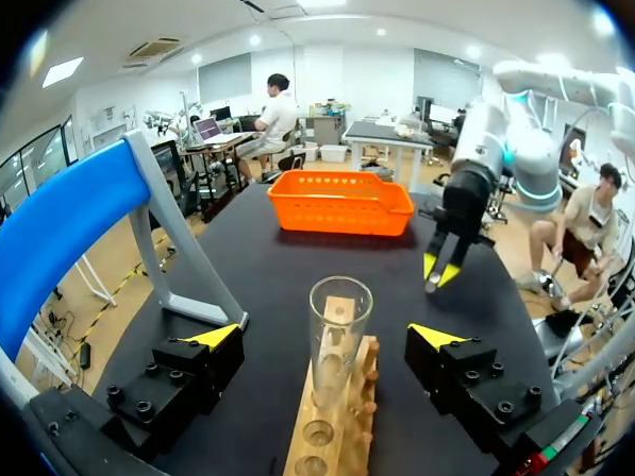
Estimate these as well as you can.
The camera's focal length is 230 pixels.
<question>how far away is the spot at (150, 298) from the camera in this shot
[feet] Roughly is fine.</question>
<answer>1 foot.</answer>
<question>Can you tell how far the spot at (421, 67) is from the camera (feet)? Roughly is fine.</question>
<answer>12 feet.</answer>
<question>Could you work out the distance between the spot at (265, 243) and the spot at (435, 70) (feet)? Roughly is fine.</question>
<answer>18 feet.</answer>
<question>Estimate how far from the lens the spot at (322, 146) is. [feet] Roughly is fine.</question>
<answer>12 feet.</answer>
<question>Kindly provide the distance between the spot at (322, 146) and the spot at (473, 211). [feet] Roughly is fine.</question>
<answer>12 feet.</answer>
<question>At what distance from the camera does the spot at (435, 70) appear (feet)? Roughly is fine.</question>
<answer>12 feet.</answer>
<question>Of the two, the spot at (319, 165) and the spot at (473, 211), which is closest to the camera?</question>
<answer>The spot at (473, 211).</answer>
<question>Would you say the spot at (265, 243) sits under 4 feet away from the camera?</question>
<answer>Yes.</answer>
